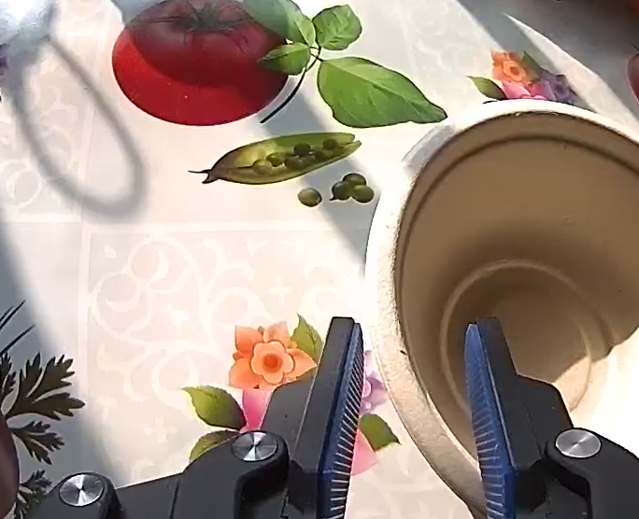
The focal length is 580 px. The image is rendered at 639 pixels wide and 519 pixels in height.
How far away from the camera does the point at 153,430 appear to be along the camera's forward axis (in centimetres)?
14.9

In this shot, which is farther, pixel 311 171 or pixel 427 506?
pixel 311 171

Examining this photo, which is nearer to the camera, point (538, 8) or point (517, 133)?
point (517, 133)

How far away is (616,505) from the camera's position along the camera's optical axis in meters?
0.06

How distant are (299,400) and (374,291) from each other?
0.03 meters

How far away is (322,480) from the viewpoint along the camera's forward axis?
0.08 meters

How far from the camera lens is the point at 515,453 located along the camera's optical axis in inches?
3.05

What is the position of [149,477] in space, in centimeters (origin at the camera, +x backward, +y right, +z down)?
(-14.3, -4.7, 5.9)

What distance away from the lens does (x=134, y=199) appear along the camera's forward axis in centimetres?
17.6

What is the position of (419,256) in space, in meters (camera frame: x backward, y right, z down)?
(-0.154, 0.027, -0.001)

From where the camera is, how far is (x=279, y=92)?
0.676ft

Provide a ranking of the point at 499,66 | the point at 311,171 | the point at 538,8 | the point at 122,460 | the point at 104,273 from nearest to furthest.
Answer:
the point at 122,460 → the point at 104,273 → the point at 311,171 → the point at 499,66 → the point at 538,8

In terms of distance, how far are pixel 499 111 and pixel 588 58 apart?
14.7cm

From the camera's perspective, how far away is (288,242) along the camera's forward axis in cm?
18.1

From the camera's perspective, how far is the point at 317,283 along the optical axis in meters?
0.18

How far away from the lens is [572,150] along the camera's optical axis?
0.16m

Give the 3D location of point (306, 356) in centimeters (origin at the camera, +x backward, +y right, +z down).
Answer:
(-16.7, -0.4, 2.8)

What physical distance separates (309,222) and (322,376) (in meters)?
0.09

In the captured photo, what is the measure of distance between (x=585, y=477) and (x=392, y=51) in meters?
0.20

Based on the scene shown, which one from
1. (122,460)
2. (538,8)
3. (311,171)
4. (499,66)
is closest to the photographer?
(122,460)

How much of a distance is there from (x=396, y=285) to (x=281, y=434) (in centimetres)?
4.8

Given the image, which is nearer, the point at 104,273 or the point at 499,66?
the point at 104,273
